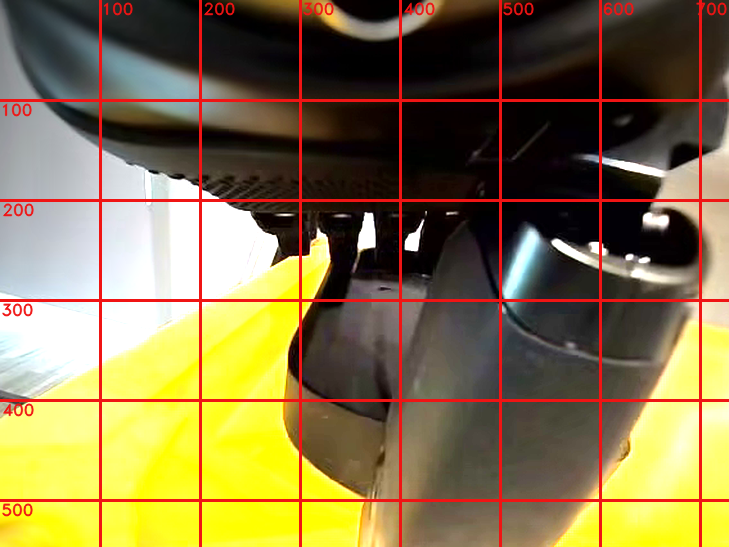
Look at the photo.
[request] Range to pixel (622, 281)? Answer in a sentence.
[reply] Pixel (622, 281) appears at a camera distance of 47 mm.
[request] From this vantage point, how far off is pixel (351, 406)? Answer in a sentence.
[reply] Along the camera's viewing axis, pixel (351, 406) is 137 mm out.
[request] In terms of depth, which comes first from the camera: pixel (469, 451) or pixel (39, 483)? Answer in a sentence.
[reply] Of the two, pixel (469, 451) and pixel (39, 483), the one nearest the camera is pixel (469, 451).
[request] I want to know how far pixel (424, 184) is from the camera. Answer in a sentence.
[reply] The camera is separated from pixel (424, 184) by 71 mm.
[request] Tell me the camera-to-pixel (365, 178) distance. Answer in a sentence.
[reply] Looking through the camera, pixel (365, 178) is about 70 mm away.
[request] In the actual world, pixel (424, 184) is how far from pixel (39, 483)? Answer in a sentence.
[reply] Taking depth into account, pixel (424, 184) and pixel (39, 483) are 163 mm apart.
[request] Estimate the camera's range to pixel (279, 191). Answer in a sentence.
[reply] Along the camera's viewing axis, pixel (279, 191) is 80 mm out.
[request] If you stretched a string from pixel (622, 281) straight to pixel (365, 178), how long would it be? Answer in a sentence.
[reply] Going straight from pixel (622, 281) to pixel (365, 178) covers 43 mm.
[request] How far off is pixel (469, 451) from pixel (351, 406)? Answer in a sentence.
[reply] The Euclidean distance from pixel (351, 406) to pixel (469, 451) measures 80 mm.
